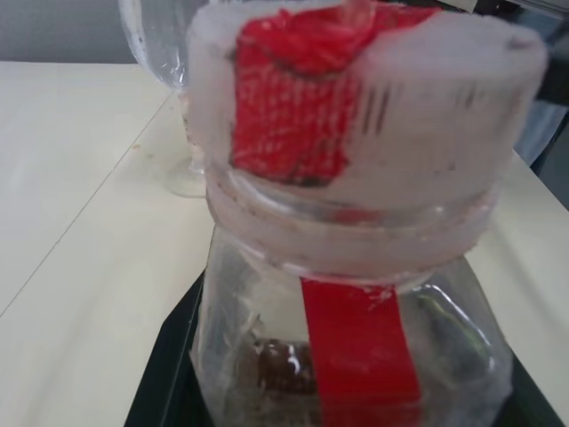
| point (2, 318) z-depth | 21.2 centimetres |
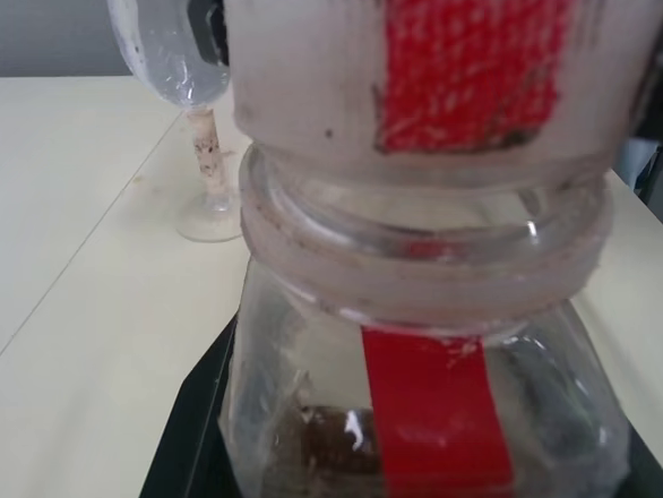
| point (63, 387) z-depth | 22.2 centimetres |
